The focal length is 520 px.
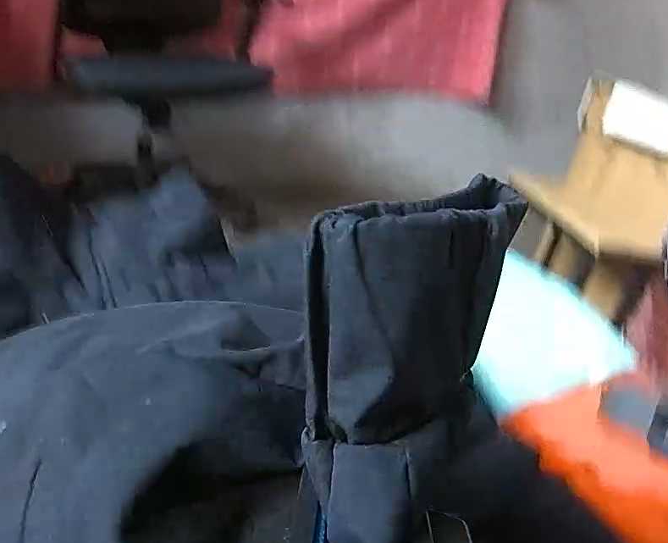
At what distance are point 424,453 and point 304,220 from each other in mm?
1636

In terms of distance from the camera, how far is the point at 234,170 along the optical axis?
1817 mm

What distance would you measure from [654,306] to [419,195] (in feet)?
3.917

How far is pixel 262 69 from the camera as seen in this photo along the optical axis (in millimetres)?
1214

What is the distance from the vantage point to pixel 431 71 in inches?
72.61

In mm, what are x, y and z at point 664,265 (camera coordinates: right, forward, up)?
(759, 1024, 35)

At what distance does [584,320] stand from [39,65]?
1.563 metres

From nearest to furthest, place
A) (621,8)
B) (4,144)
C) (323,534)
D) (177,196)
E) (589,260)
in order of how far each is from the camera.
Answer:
(323,534), (177,196), (589,260), (4,144), (621,8)

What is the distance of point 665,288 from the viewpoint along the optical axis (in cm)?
101.5

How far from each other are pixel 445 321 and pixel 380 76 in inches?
72.78

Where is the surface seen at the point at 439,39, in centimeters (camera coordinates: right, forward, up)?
(38.4, 178.2, 88.1)

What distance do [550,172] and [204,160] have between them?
4.939 ft

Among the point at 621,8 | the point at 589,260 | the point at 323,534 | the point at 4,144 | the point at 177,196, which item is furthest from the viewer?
the point at 621,8

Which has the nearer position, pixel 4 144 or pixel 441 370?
pixel 441 370

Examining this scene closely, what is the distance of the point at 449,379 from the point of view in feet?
0.309

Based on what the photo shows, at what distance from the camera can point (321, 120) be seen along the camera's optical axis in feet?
5.976

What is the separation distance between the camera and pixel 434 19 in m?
1.726

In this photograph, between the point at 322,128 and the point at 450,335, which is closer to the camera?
the point at 450,335

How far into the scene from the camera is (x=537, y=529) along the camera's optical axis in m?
0.222

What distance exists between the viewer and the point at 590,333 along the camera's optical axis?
0.442 m

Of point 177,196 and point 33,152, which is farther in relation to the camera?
point 33,152

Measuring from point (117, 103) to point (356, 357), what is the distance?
170.8 cm

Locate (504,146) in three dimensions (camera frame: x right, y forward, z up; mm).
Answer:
(714, 2080, 547)
